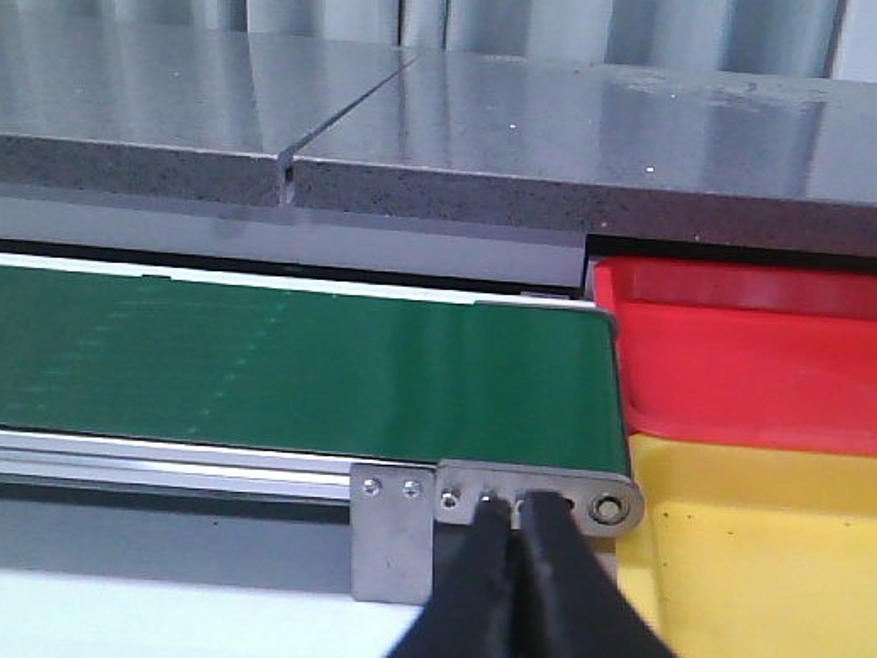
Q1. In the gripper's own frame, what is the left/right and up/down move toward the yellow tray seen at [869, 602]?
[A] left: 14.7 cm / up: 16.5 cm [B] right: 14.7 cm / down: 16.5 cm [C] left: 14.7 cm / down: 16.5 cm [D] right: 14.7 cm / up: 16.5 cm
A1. [B]

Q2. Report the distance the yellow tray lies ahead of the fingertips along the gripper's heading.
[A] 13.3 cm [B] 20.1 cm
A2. [B]

